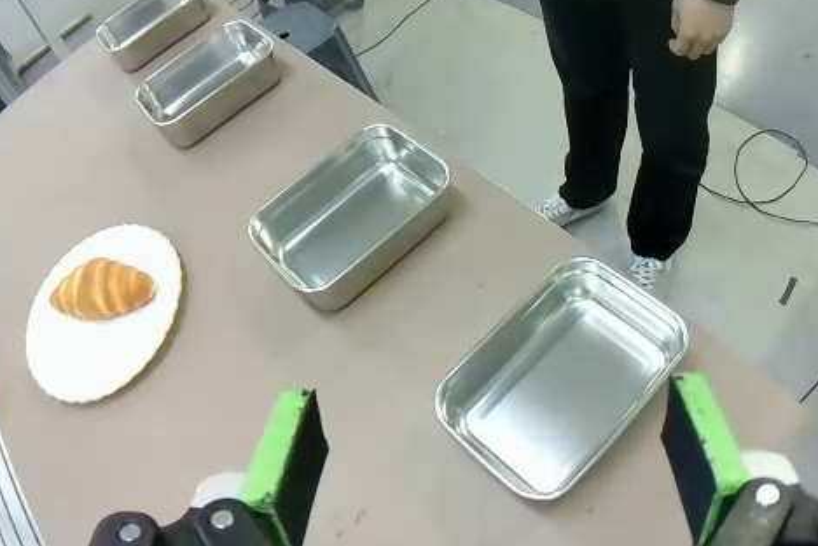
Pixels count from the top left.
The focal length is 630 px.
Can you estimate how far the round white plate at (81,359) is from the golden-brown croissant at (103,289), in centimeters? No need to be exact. 8 cm
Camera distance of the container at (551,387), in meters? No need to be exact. 0.51 m
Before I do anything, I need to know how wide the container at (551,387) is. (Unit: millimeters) 133 mm
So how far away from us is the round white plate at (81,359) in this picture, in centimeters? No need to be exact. 58 cm
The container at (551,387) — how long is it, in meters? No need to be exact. 0.19 m
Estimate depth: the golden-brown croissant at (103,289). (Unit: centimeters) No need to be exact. 61 cm
